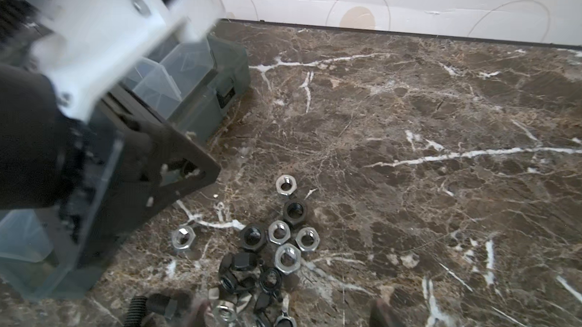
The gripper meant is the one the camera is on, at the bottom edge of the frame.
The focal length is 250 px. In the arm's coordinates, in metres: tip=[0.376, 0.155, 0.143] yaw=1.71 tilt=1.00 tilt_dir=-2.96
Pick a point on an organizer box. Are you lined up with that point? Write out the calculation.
Organizer box: pixel (229, 69)
Going straight down, the gripper lands at: (297, 325)
Error right in the picture ~ -0.074 m
Error up in the picture ~ 0.239 m
Picture right, in the arm's axes = (cos(yaw), sin(yaw)) = (cos(1.71), sin(1.71)) = (-0.139, 0.990)
Picture up, in the arm's axes = (-sin(yaw), cos(yaw)) = (-0.990, -0.139)
Move = error right * picture right + error up * picture up = -0.074 * (-0.139, 0.990) + 0.239 * (-0.990, -0.139) = (-0.226, -0.106) m
New position = tip + move = (0.376, 0.155) + (-0.226, -0.106) = (0.150, 0.049) m
Distance to move = sqrt((-0.226)**2 + (-0.106)**2) = 0.250 m
Lined up (within 0.02 m)? 0.250 >= 0.02, so no
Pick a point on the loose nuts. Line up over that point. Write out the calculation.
Loose nuts: pixel (281, 232)
Going straight down, the gripper lands at: (297, 325)
Error right in the picture ~ -0.015 m
Error up in the picture ~ 0.075 m
Picture right, in the arm's axes = (cos(yaw), sin(yaw)) = (cos(1.71), sin(1.71)) = (-0.139, 0.990)
Picture up, in the arm's axes = (-sin(yaw), cos(yaw)) = (-0.990, -0.139)
Move = error right * picture right + error up * picture up = -0.015 * (-0.139, 0.990) + 0.075 * (-0.990, -0.139) = (-0.072, -0.025) m
New position = tip + move = (0.376, 0.155) + (-0.072, -0.025) = (0.304, 0.130) m
Distance to move = sqrt((-0.072)**2 + (-0.025)**2) = 0.076 m
Lined up already (within 0.02 m)? 0.076 >= 0.02, so no
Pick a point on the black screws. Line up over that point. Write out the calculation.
Black screws: pixel (135, 313)
Going straight down, the gripper lands at: (297, 325)
Error right in the picture ~ -0.136 m
Error up in the picture ~ 0.007 m
Picture right, in the arm's axes = (cos(yaw), sin(yaw)) = (cos(1.71), sin(1.71)) = (-0.139, 0.990)
Picture up, in the arm's axes = (-sin(yaw), cos(yaw)) = (-0.990, -0.139)
Move = error right * picture right + error up * picture up = -0.136 * (-0.139, 0.990) + 0.007 * (-0.990, -0.139) = (0.012, -0.136) m
New position = tip + move = (0.376, 0.155) + (0.012, -0.136) = (0.388, 0.019) m
Distance to move = sqrt(0.012**2 + (-0.136)**2) = 0.137 m
Lined up already (within 0.02 m)? 0.137 >= 0.02, so no
